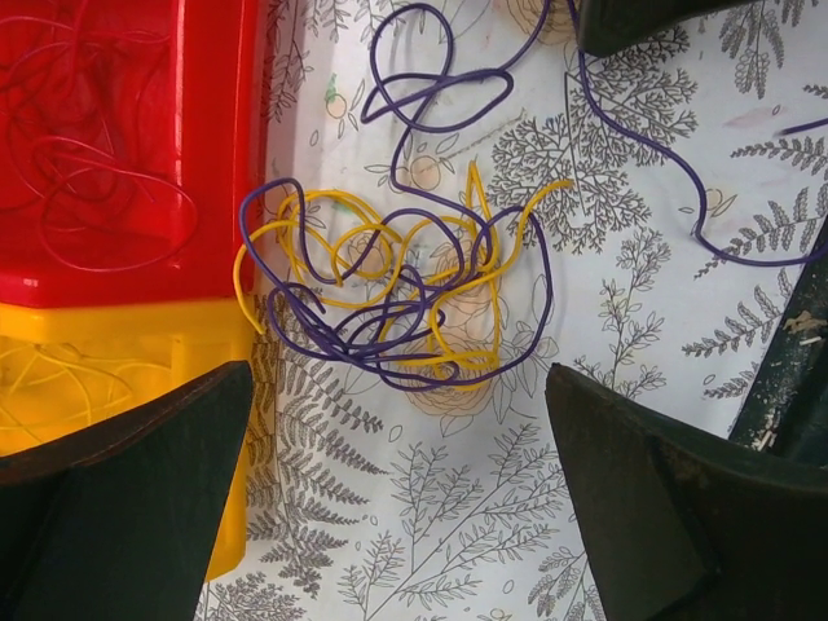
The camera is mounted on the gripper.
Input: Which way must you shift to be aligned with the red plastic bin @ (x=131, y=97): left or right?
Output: left
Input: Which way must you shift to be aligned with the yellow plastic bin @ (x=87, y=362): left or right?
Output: left
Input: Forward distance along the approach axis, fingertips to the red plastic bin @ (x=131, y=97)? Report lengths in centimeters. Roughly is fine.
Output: 11 centimeters
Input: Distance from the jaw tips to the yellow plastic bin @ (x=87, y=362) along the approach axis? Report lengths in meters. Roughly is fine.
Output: 0.05 meters
